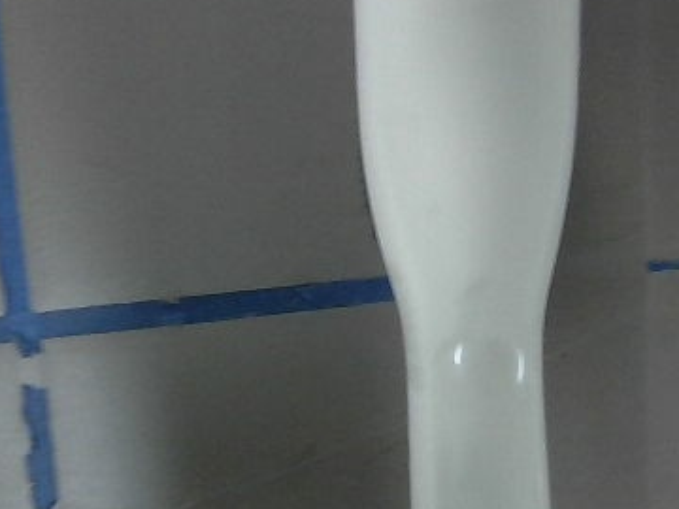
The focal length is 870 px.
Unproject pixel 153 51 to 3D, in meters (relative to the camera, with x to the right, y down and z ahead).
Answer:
(-0.065, -0.071, 0.322)

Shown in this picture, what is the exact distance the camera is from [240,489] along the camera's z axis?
33.3 cm

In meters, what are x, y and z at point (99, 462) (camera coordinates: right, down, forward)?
(-0.089, 0.078, 0.330)

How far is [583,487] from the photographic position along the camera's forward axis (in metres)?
0.340

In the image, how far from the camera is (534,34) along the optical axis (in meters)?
0.141

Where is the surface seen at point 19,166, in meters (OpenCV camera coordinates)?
(-0.112, -0.030, 0.323)

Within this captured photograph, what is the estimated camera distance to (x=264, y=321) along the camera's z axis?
0.330 meters

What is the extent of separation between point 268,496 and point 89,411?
7.4cm

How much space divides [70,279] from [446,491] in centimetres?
22.3

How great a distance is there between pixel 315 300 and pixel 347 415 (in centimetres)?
4.6

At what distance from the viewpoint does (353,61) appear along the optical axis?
12.99 inches

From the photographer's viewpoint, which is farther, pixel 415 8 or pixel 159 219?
pixel 159 219

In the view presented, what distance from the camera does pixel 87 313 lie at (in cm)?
32.6

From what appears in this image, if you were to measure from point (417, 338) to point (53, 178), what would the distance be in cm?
21.8

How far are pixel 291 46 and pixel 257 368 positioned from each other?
0.119m

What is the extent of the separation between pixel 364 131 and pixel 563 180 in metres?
0.034

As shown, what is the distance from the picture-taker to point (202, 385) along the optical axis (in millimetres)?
330

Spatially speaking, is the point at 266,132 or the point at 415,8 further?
the point at 266,132

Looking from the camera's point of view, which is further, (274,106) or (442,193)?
(274,106)

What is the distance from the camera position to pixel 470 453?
0.445ft

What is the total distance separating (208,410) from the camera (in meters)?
0.331
